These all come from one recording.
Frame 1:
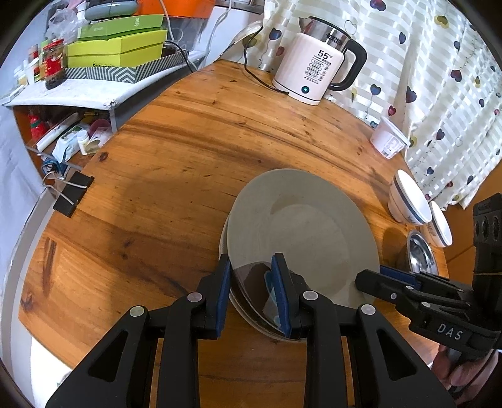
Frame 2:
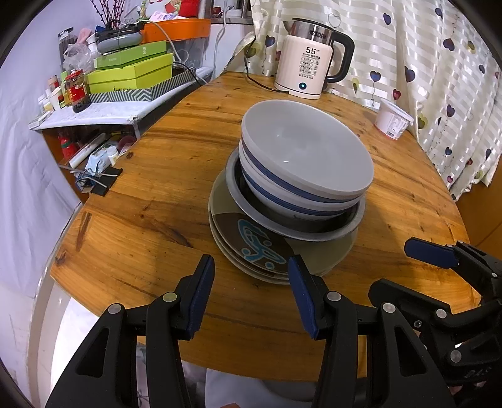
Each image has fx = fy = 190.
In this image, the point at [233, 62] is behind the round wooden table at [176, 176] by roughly 28.5 cm.
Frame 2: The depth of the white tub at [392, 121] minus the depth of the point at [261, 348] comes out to 24.7 cm.
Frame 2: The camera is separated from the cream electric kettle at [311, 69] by 39.1 cm.
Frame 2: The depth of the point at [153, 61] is 33.7 cm.
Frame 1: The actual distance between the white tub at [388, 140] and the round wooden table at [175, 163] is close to 52.3 cm.
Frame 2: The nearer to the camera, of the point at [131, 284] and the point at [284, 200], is the point at [284, 200].
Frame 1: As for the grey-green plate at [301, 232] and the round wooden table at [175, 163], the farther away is the round wooden table.
